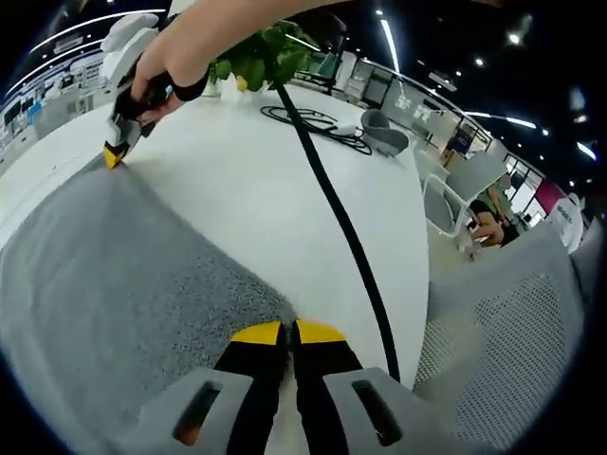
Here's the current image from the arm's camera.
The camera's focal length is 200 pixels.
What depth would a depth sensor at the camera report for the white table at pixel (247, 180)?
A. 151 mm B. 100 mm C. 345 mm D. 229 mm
D. 229 mm
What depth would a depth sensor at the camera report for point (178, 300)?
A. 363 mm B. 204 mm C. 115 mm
C. 115 mm
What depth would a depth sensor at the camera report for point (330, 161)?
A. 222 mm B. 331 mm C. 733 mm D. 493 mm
B. 331 mm
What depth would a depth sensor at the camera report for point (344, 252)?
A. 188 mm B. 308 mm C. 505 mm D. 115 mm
A. 188 mm
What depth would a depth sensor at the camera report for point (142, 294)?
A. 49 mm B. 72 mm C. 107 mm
C. 107 mm
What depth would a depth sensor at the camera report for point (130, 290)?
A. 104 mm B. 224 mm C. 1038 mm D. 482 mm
A. 104 mm
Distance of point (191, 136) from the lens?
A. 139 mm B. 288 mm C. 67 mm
B. 288 mm
